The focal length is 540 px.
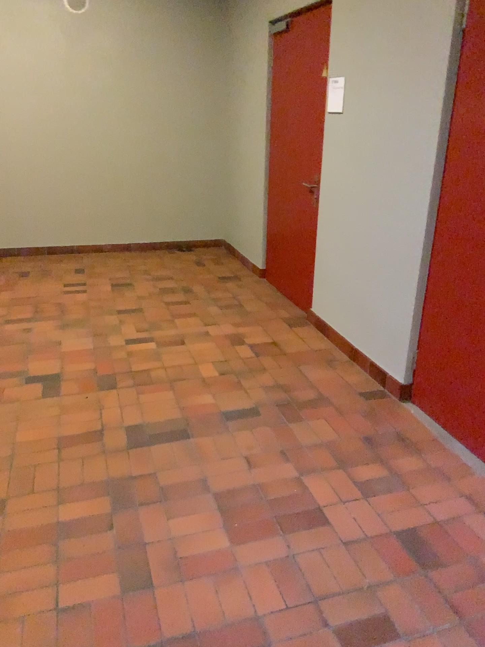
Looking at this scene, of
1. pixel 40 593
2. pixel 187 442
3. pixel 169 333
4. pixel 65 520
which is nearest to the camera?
pixel 40 593

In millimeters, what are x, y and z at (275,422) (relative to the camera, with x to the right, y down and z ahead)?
(176, 550, 2791)

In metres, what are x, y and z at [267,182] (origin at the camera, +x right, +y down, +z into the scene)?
(0.23, -1.20, 4.78)

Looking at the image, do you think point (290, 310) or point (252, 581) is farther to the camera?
point (290, 310)

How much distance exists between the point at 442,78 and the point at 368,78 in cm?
67

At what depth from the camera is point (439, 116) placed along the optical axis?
2504 millimetres

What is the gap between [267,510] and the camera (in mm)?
2160

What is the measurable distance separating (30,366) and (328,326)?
2044 mm

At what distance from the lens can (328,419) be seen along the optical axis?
2.82 meters

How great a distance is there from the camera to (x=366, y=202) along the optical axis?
323 centimetres

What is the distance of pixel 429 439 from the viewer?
265 centimetres

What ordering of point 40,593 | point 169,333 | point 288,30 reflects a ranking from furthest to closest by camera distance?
point 288,30
point 169,333
point 40,593

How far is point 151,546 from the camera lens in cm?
197

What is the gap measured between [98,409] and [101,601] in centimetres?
124

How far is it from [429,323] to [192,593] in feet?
5.79

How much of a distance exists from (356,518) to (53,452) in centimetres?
139

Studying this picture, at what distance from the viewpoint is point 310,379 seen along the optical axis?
326cm

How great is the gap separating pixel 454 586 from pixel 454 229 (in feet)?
5.04

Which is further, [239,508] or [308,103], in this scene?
[308,103]

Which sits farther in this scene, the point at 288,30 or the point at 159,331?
the point at 288,30

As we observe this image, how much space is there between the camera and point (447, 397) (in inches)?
106

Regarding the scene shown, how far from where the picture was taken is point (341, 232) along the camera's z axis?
3.57 m

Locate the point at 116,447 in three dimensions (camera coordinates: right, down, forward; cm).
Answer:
(-59, 62, 254)
